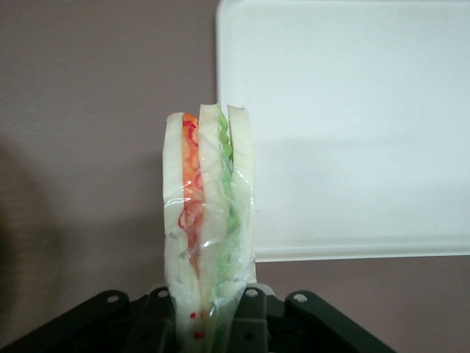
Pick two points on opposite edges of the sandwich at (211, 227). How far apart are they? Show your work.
Actual size ≈ 4.0 cm
Edge pixels: (164, 229), (251, 227)
Size in pixels = √((251 - 164)² + (229 - 227)²) = 87 px
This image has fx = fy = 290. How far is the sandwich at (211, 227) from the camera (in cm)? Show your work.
Depth = focal length × actual size / size in pixels = 290 × 4.0 / 87 = 13.3 cm
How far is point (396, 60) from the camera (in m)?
0.29
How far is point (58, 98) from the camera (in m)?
0.28
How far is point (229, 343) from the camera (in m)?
0.08
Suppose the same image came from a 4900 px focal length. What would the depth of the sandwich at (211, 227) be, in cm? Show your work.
Depth = focal length × actual size / size in pixels = 4900 × 4.0 / 87 = 225.3 cm
